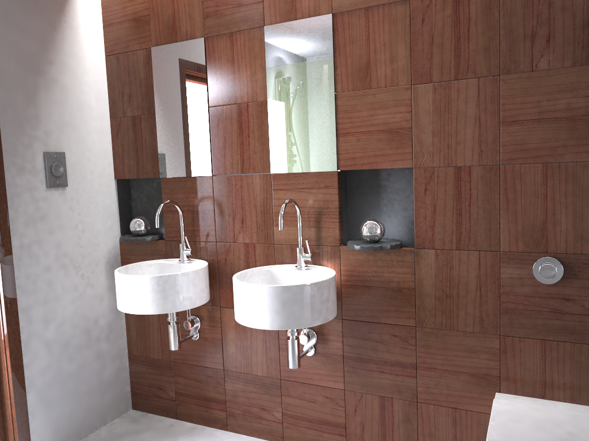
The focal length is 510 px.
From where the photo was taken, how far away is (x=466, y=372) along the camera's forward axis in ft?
6.50

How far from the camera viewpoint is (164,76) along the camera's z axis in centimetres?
247

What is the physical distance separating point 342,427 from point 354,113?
1.36 m

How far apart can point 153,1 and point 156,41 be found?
0.62ft

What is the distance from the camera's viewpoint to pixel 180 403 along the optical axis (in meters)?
2.66

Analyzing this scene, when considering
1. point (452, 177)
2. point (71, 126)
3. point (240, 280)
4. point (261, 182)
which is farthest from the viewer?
point (71, 126)

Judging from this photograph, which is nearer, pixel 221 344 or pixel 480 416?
pixel 480 416

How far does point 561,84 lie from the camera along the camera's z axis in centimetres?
173

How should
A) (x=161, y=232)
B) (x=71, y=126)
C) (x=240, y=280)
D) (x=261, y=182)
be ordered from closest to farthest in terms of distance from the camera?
(x=240, y=280) < (x=261, y=182) < (x=71, y=126) < (x=161, y=232)

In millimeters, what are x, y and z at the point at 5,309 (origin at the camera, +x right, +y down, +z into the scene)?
(-1221, 375, 2154)

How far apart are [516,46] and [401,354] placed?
124 centimetres

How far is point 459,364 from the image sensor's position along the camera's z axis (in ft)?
6.53

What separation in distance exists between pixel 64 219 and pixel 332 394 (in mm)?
1486

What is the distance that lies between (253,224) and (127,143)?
2.75ft

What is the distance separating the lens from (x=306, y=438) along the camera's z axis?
2337mm

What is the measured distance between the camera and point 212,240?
2451 millimetres

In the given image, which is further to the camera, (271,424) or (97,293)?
(97,293)

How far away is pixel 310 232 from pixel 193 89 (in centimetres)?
88

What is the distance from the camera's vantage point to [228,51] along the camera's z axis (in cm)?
230

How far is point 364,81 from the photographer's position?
2.04m

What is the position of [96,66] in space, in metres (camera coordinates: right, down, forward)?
(-1.00, -0.78, 2.58)

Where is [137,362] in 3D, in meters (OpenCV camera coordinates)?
(-0.85, 0.77, 2.76)

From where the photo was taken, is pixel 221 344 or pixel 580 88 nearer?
pixel 580 88
